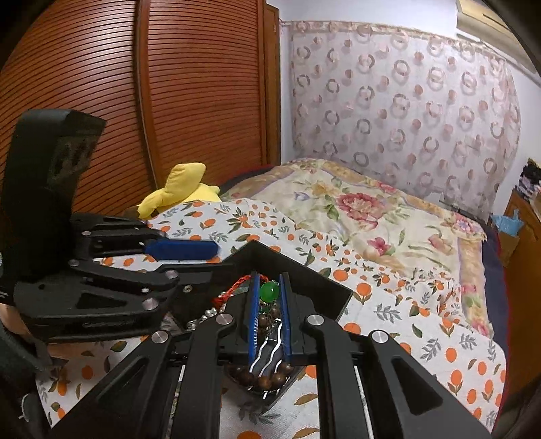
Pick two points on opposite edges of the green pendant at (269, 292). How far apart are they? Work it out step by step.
Real size ≈ 1.3 cm
Edge pixels: (269, 281), (269, 303)
Size in pixels = 303 − 281 = 22 px
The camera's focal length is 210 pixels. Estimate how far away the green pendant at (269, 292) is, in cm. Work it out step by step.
Distance from the camera = focal length × real size ÷ size in pixels = 210 × 1.3 ÷ 22 = 12.4 cm
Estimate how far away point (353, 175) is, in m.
1.211
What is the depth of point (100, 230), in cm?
11.9
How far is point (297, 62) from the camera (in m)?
1.597
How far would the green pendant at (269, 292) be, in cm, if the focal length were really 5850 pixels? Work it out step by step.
Distance from the camera = focal length × real size ÷ size in pixels = 5850 × 1.3 ÷ 22 = 345.7 cm
